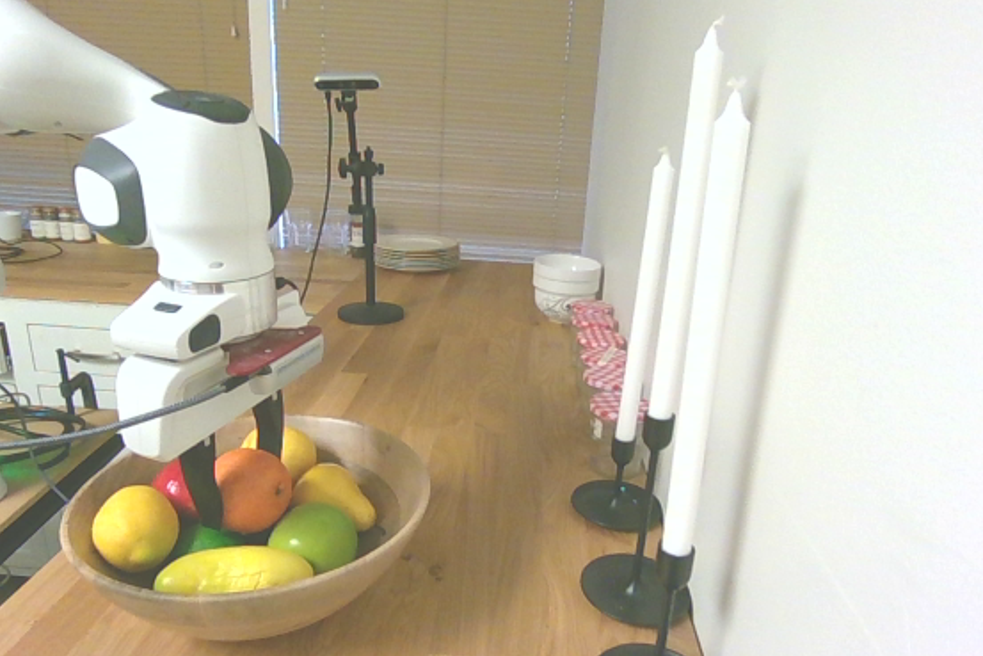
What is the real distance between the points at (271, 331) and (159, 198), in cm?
14.8
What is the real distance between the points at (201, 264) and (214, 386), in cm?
9.9
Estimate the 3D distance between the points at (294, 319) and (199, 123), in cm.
20.0
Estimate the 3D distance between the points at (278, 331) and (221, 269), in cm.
11.2
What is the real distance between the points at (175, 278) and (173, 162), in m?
0.08
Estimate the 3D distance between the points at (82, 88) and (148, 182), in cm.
23.5
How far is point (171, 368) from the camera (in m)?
0.49
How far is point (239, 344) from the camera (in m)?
0.55
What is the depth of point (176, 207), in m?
0.50
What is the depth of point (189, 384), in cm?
52.5
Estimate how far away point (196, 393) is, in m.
0.53
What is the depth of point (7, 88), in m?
0.63
